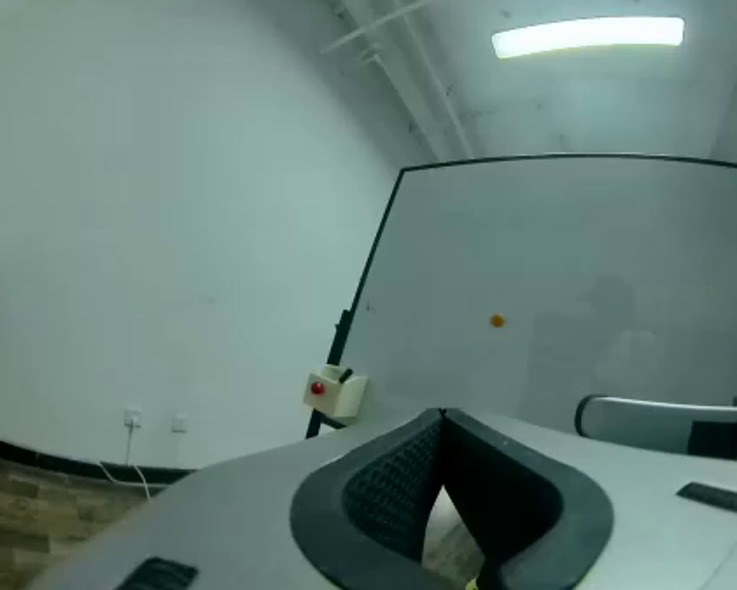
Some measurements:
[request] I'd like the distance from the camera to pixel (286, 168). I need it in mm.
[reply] Roughly 2095 mm.
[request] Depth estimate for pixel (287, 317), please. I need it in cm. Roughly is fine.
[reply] Roughly 222 cm.
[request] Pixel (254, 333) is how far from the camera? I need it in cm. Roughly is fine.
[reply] Roughly 201 cm.
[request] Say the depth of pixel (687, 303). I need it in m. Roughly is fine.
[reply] Roughly 0.35 m.
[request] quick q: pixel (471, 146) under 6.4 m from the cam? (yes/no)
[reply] Yes.
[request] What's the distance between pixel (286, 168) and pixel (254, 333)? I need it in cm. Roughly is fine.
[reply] Roughly 132 cm.
